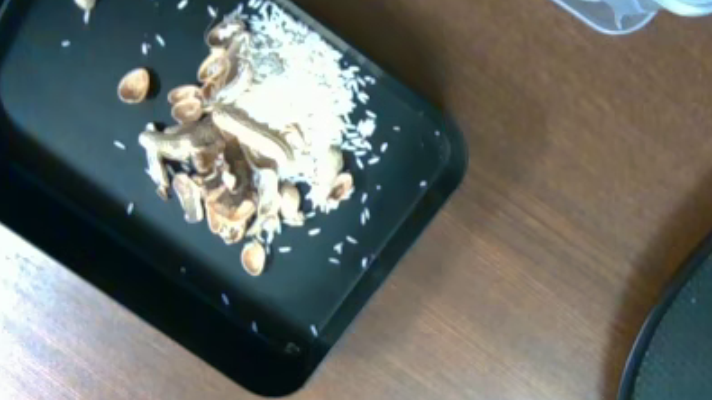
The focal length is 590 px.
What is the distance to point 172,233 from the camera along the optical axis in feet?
1.206

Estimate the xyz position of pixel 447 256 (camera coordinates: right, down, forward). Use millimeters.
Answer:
(55, 34, 342)

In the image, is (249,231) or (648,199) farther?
(249,231)

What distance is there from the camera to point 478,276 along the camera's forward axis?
341 mm

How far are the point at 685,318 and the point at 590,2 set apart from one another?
7.44 inches

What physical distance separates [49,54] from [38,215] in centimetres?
9.1

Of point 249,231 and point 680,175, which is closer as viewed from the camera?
point 680,175

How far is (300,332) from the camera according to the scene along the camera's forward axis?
1.198ft

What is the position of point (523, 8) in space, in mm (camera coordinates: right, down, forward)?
(91, -104, 310)

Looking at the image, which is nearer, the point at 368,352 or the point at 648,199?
the point at 648,199

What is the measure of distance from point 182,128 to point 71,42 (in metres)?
0.079

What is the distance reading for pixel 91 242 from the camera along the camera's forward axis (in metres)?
0.366

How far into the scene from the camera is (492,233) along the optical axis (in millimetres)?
334

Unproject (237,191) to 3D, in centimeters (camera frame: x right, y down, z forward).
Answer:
(-6.6, -0.4, 34.8)

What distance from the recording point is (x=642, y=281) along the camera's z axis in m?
0.323

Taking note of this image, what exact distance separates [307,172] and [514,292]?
0.140 meters

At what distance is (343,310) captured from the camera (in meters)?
0.355

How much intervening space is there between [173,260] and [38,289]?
92 millimetres

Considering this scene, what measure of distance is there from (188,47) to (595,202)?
245mm

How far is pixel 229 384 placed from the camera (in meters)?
0.382

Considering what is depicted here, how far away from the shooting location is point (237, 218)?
350 mm
